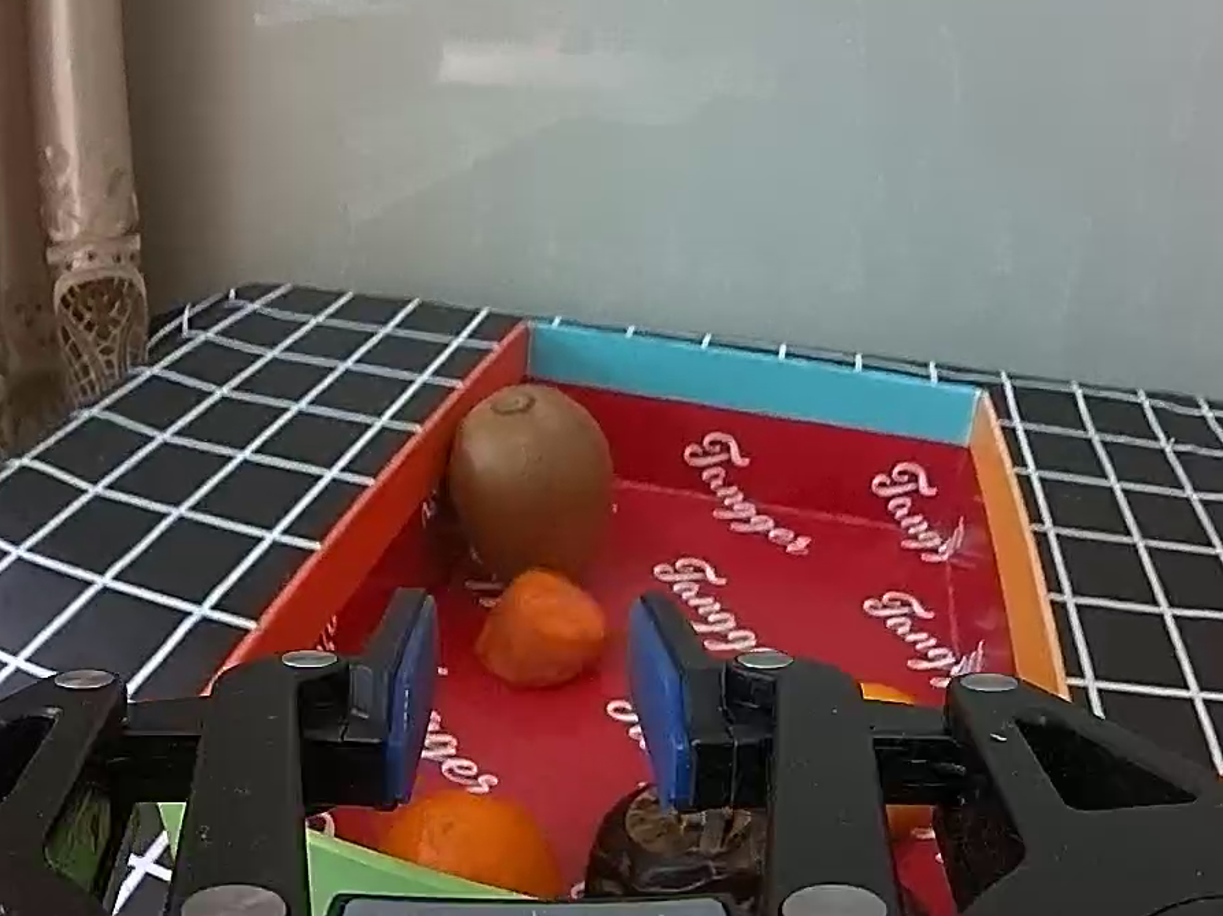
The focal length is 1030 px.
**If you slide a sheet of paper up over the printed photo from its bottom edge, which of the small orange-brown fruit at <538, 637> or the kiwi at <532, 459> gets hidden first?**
the small orange-brown fruit

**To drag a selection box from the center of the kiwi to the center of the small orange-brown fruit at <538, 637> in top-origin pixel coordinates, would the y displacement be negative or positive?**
positive

